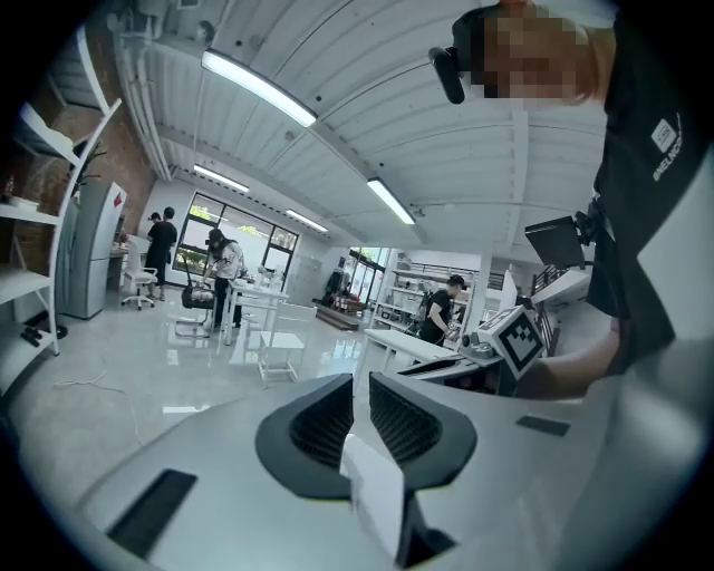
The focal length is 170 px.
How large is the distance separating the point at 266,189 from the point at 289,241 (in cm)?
187.4

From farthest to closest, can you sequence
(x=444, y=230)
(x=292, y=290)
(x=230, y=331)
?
(x=292, y=290) → (x=444, y=230) → (x=230, y=331)

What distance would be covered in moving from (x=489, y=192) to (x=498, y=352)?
2690 millimetres

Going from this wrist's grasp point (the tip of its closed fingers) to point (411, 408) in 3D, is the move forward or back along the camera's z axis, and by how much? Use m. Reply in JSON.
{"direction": "back", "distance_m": 0.040}

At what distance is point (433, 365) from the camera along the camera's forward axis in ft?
0.77

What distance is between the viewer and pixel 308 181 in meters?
2.78

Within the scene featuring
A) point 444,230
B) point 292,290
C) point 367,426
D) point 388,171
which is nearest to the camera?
point 367,426

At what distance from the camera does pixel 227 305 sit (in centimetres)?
213.9

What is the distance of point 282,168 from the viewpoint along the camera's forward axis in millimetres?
2486

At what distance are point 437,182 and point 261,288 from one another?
2958mm

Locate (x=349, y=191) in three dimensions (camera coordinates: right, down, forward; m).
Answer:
(-0.186, -1.821, 2.872)

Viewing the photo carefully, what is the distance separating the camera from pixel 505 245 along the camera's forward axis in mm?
2728

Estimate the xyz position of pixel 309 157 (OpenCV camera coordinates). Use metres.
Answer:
(-0.768, -2.016, 2.144)

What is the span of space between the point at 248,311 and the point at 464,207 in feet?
15.19

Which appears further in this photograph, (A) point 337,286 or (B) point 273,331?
(A) point 337,286

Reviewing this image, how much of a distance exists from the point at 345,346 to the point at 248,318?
199.2 cm

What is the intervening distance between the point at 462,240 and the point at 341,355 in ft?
11.27

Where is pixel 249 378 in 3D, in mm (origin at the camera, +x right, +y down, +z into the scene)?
(-1072, 873, 1353)

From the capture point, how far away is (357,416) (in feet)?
4.29

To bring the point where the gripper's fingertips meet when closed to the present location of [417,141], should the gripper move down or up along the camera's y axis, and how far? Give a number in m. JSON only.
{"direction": "up", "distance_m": 1.703}

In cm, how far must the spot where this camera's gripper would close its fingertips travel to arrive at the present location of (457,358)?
18.1

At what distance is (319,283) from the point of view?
510.6 cm

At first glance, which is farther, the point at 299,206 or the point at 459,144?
the point at 299,206

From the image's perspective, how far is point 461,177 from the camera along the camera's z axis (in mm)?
1764

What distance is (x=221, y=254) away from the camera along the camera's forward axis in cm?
194.0

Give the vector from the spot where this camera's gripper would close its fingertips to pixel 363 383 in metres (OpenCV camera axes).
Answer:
(0.034, 1.130, 1.845)

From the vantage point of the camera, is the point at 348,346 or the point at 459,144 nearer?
the point at 459,144
